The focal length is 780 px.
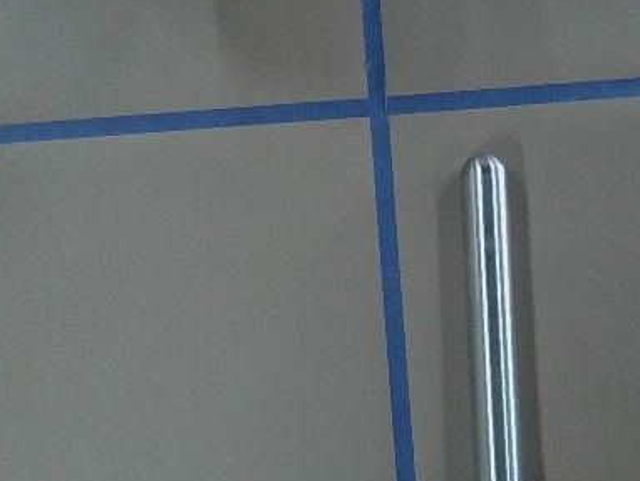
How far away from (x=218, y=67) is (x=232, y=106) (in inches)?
0.84

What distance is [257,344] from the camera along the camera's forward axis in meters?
0.410

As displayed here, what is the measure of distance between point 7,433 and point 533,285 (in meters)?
0.285

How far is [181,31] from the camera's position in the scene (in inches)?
16.39

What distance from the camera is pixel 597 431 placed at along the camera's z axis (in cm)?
39.4

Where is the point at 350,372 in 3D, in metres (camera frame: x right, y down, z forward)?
(0.016, 0.069, 0.406)

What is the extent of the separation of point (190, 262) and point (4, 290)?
98 millimetres

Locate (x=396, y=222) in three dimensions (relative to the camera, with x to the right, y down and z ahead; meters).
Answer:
(0.040, -0.010, 0.405)

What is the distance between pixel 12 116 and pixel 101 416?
0.163 metres

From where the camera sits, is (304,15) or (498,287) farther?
(304,15)

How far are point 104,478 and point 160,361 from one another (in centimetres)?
6.8

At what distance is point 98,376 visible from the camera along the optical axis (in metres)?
0.417

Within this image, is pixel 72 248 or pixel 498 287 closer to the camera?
pixel 498 287

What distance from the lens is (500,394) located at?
38.3 centimetres

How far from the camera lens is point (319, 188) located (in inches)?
16.10

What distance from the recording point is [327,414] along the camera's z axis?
0.406 meters

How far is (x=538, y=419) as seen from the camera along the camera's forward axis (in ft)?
1.303

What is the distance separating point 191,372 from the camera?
413 mm

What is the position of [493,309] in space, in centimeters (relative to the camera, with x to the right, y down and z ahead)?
(8.7, 3.5, 38.6)

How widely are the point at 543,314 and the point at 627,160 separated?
0.301 ft

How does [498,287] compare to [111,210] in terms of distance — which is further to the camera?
[111,210]
